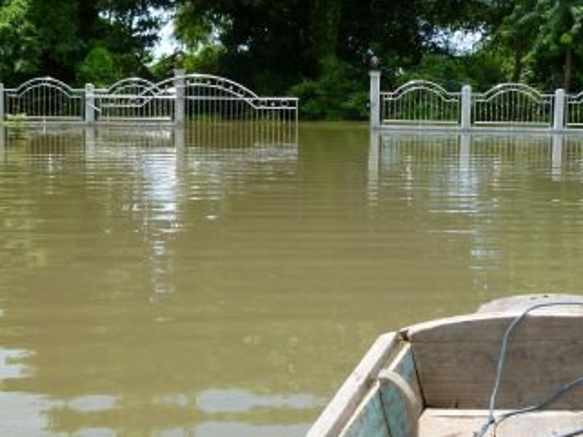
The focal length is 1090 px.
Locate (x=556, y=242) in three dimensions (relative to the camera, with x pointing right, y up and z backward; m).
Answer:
(2.20, -0.20, -9.00)

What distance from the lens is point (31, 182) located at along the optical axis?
1328 centimetres

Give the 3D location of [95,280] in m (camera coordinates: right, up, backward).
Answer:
(-1.31, -0.41, -7.27)

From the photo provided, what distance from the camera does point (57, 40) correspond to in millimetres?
30581

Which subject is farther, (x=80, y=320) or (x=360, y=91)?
(x=360, y=91)

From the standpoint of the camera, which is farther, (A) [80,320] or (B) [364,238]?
(B) [364,238]

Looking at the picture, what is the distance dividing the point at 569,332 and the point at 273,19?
30053 millimetres

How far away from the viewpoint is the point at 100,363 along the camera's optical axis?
537 centimetres

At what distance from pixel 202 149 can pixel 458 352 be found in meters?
16.0

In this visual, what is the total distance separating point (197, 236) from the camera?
29.9ft

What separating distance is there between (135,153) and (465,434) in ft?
50.5

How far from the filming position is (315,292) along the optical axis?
694 cm

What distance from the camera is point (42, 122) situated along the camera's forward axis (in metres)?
27.2

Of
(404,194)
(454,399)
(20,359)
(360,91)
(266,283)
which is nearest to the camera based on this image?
(454,399)

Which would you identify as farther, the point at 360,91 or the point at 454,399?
the point at 360,91

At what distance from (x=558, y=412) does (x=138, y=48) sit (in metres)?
30.0

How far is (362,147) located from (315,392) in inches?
615

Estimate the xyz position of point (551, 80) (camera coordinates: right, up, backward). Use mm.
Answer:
(7506, 3990, -31255)

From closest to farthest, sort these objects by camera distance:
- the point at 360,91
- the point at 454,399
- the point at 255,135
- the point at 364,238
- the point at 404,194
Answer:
the point at 454,399 < the point at 364,238 < the point at 404,194 < the point at 255,135 < the point at 360,91

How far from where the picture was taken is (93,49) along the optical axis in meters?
30.7

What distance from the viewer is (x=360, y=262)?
7.99m

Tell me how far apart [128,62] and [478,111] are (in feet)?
34.5

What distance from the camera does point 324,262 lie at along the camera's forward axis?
26.1 feet
